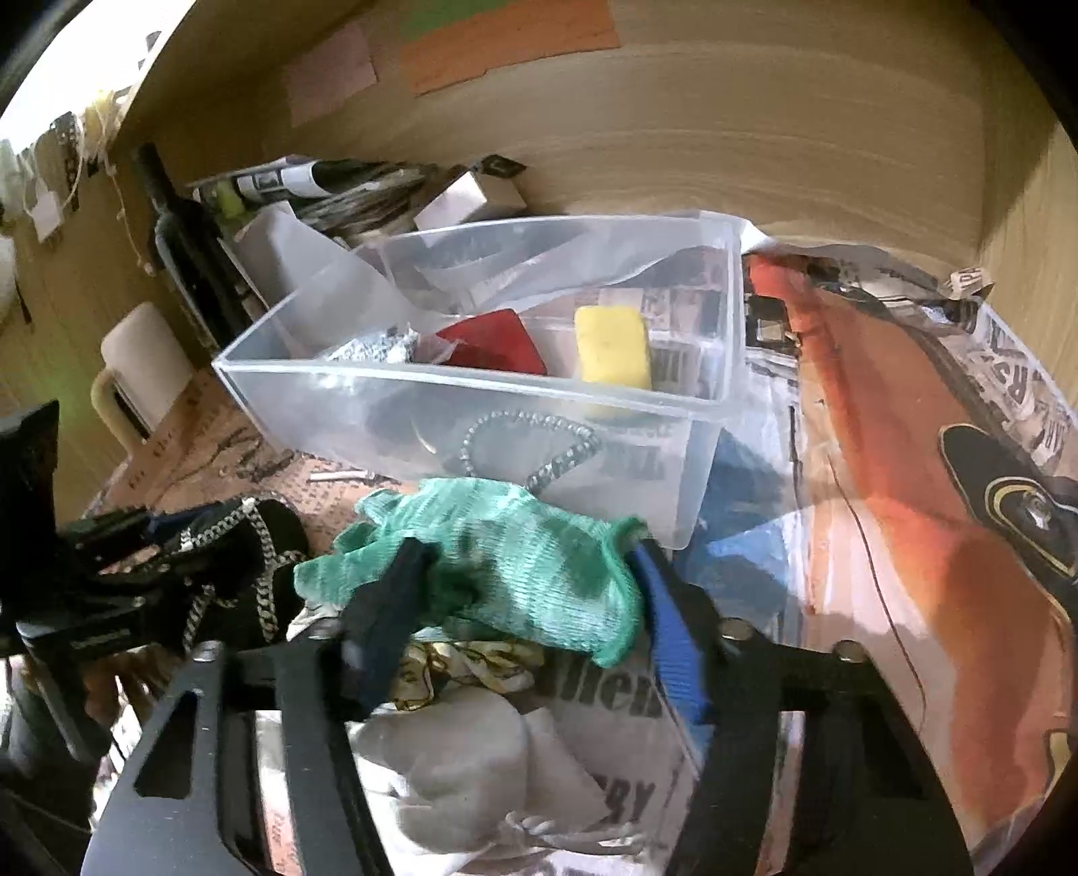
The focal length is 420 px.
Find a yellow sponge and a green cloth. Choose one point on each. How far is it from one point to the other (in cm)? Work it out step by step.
Yellow sponge: at (612, 335), depth ≈ 19.6 cm
Green cloth: at (525, 567), depth ≈ 10.7 cm
Difference across the image ≈ 9.6 cm
Depth difference = 19.6 - 10.7 = 8.9 cm
Straight-line distance = sqrt(difference across the image^2 + depth difference^2) = sqrt(9.6^2 + 8.9^2) = 13.1 cm
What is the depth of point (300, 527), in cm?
18.9
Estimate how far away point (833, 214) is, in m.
0.231
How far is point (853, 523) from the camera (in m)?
0.126
